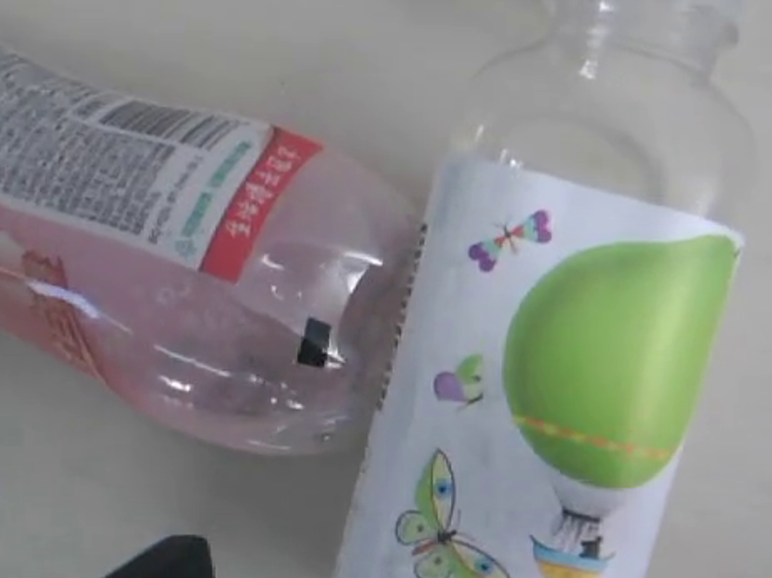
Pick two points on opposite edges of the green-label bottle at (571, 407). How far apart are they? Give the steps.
Real span ≈ 5.7 cm
Edge pixels: (393, 361), (683, 436)
Span in pixels = √((683 − 393)² + (436 − 361)²) = 300 px
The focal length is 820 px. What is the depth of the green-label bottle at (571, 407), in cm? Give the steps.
Depth = focal length × real span ÷ span in pixels = 820 × 5.7 ÷ 300 = 15.6 cm
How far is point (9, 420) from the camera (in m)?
0.228
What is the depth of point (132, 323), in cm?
15.6
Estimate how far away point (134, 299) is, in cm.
15.5
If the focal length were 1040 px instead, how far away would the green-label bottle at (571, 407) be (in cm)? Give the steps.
Depth = focal length × real span ÷ span in pixels = 1040 × 5.7 ÷ 300 = 19.8 cm
